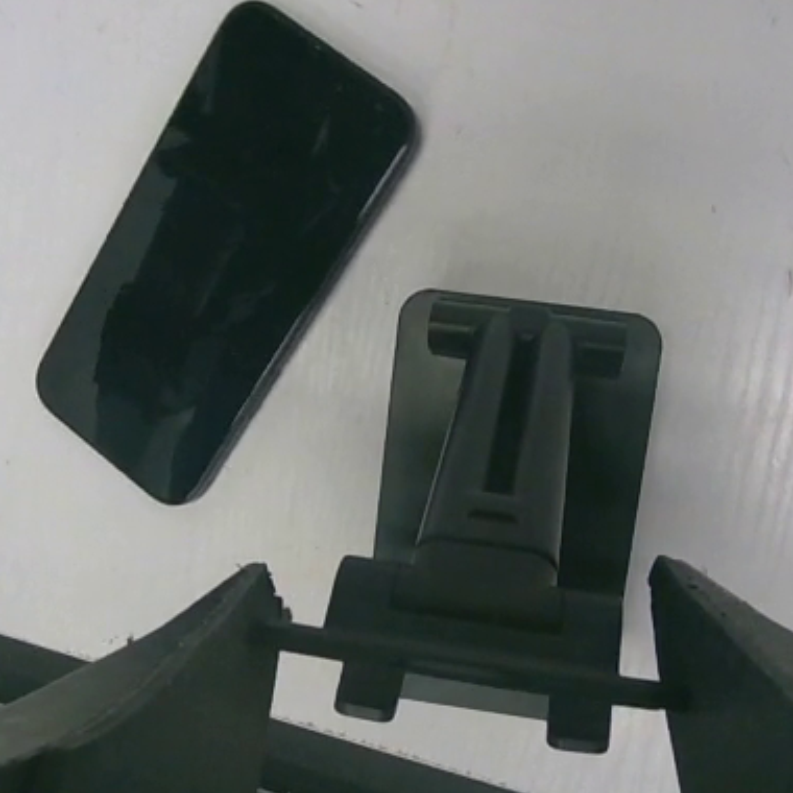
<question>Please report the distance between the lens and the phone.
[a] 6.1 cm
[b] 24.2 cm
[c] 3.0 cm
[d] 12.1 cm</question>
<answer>[b] 24.2 cm</answer>
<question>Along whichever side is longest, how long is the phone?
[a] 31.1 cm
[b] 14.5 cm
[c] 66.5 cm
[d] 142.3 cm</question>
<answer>[b] 14.5 cm</answer>
